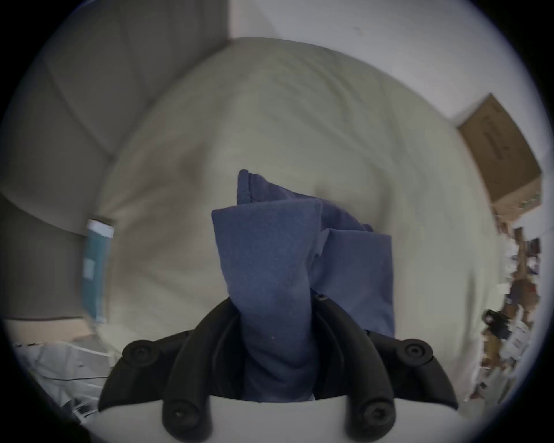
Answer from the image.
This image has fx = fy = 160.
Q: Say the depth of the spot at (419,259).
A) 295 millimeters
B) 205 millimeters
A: B
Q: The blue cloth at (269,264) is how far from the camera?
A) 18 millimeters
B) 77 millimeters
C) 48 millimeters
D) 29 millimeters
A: B
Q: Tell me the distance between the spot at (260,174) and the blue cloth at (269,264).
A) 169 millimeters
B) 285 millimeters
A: A
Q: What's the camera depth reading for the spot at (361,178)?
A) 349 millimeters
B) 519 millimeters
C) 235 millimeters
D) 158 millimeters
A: C
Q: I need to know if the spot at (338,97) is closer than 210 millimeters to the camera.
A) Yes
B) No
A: B
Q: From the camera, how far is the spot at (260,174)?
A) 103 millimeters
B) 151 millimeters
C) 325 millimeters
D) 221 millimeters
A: D
